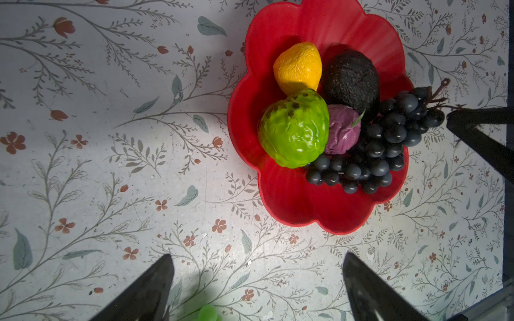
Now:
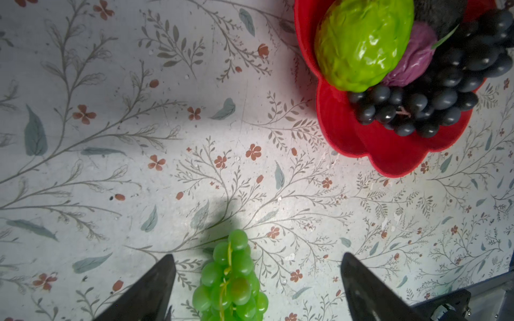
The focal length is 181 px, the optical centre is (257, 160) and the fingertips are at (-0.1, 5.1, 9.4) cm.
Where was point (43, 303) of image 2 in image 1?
out of view
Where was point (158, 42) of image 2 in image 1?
[126, 155]
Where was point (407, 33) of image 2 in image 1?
[326, 129]
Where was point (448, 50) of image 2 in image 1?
[370, 125]
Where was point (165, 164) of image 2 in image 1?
[139, 253]
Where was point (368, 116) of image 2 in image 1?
[316, 181]
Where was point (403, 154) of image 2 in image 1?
[353, 208]
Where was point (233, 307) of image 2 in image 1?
out of view
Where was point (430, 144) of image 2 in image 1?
[377, 196]
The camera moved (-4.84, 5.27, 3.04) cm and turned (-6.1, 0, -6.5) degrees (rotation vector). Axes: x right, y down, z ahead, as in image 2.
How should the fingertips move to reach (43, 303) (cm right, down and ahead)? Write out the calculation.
In image 1: out of view, so can't triangulate
Depth ≈ 15.9 cm
Right of the camera ≈ -18.9 cm
Down from the camera ≈ 11.8 cm
From the fingertips = (right, down, depth) - fingertips = (-18.9, 11.8, 15.9) - (-0.1, 5.1, 9.4) = (-18.8, 6.7, 6.5) cm
If I closed now, would that point be between the fingertips? no
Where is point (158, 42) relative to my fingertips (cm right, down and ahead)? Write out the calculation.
In image 1: (126, 155)
Lens distortion: small, but non-square pixels can throw off triangulation
Depth ≈ 15.0 cm
Right of the camera ≈ -8.2 cm
Down from the camera ≈ -9.2 cm
From the fingertips = (right, down, depth) - fingertips = (-8.2, -9.2, 15.0) - (-0.1, 5.1, 9.4) = (-8.1, -14.3, 5.6) cm
If I closed now, would that point be between the fingertips? no
